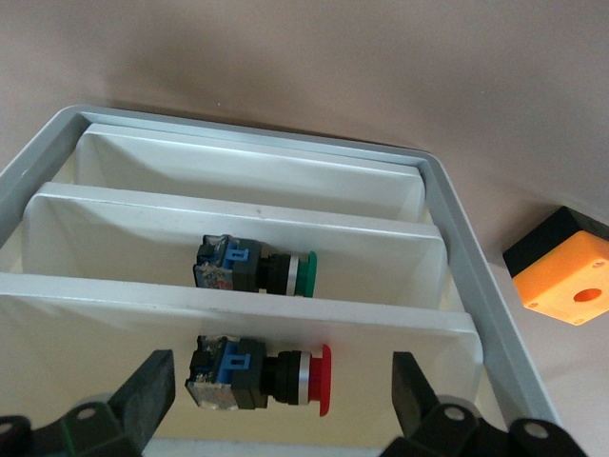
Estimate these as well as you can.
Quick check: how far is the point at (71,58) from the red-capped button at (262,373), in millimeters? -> 248
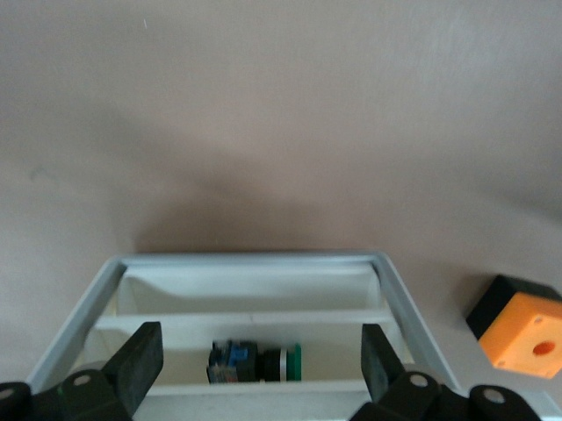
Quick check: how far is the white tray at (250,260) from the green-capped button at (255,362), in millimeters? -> 100
